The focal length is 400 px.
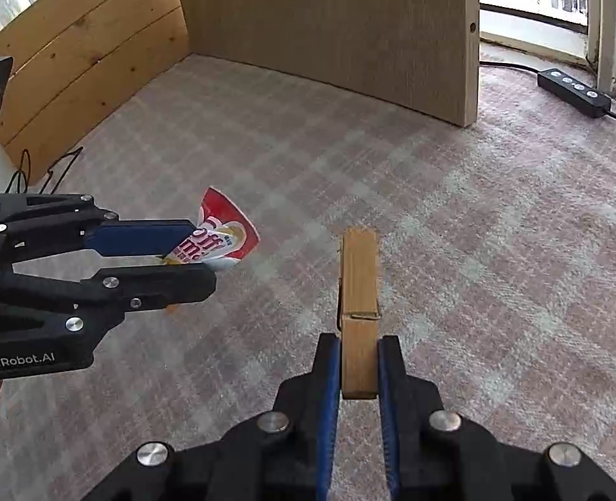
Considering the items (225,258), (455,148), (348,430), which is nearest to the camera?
(348,430)

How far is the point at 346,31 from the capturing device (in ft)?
0.972

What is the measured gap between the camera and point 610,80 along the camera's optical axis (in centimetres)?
21.8

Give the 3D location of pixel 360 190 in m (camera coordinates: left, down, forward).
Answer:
(-0.034, -0.039, 0.255)

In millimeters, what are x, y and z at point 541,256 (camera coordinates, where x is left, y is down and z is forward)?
(-119, 4, 178)

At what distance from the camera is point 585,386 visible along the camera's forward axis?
0.436 ft

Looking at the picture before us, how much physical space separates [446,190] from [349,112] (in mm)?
129

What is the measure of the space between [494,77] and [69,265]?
43.1 centimetres

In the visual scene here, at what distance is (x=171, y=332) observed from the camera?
9.51 inches

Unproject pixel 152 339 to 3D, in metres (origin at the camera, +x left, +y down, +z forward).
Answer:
(0.104, 0.058, 0.243)

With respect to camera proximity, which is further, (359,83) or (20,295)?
(359,83)

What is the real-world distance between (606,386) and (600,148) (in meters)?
0.161

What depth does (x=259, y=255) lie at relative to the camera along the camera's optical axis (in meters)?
0.253

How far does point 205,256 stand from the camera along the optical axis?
0.634 ft

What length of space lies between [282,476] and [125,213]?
0.343 m

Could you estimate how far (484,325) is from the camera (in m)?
0.171

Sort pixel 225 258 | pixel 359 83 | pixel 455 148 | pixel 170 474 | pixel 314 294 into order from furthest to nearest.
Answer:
pixel 359 83 → pixel 455 148 → pixel 314 294 → pixel 225 258 → pixel 170 474

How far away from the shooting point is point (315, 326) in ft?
0.667

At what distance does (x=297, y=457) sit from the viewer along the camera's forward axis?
7.5cm

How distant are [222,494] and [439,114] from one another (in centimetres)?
27.8

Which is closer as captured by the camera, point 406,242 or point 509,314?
point 509,314

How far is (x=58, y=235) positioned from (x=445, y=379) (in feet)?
0.656

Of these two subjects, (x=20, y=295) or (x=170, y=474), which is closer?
(x=170, y=474)
